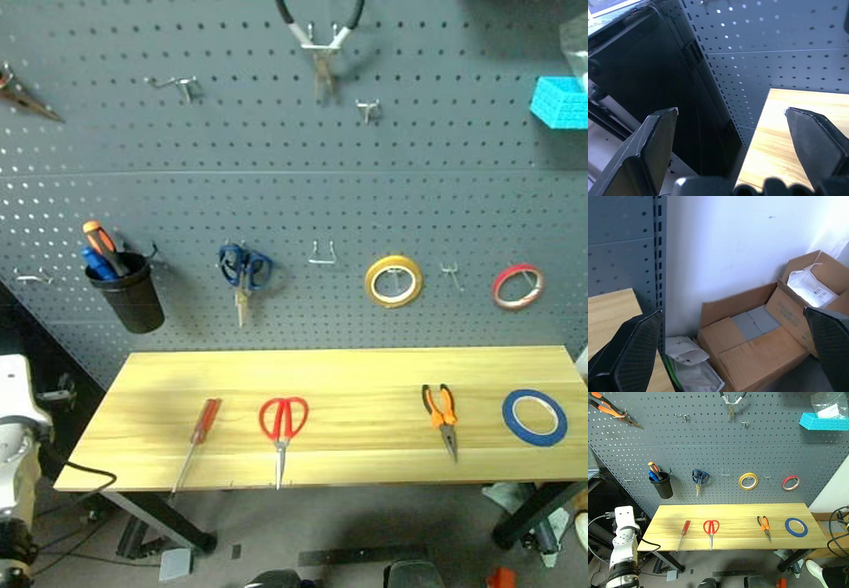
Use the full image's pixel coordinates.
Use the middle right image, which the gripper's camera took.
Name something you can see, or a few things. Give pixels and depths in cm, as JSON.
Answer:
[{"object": "cardboard boxes", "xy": [759, 345], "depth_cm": 84.4}]

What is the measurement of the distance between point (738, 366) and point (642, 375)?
739 millimetres

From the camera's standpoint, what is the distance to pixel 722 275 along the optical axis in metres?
0.727

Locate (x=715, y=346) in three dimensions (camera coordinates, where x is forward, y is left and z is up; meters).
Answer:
(0.803, 0.012, -0.208)

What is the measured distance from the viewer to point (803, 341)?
88.3 centimetres

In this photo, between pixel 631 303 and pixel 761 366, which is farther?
pixel 761 366

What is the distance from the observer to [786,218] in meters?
0.693

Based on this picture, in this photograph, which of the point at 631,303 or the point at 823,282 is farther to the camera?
the point at 823,282

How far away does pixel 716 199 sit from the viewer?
0.487 m

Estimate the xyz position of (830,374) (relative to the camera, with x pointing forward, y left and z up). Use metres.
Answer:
(0.083, -0.046, -0.033)

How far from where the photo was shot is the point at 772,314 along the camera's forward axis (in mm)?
982

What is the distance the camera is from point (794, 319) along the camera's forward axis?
89.2cm

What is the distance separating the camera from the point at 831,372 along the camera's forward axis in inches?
3.23

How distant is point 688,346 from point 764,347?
1.024 feet

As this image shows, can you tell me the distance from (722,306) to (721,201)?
1.371 ft

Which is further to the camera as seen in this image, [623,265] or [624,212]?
[623,265]

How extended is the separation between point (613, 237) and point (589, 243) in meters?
0.036

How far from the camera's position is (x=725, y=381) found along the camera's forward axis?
75.7 centimetres
